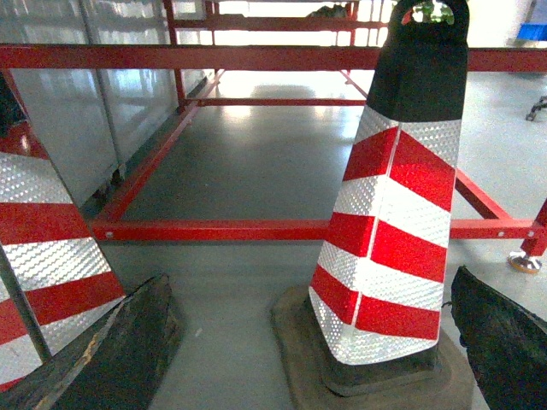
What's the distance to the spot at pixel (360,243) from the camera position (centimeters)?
Somewhere near 52.9 centimeters.

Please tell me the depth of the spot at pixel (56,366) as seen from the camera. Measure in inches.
It's roughly 2.5 inches from the lens.

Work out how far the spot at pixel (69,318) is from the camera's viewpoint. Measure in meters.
I'd say 0.535 meters.

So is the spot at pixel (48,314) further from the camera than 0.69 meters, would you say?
no

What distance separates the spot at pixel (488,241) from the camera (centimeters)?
Close to 110.6 centimeters.

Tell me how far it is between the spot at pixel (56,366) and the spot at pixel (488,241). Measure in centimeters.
~126.3 centimeters

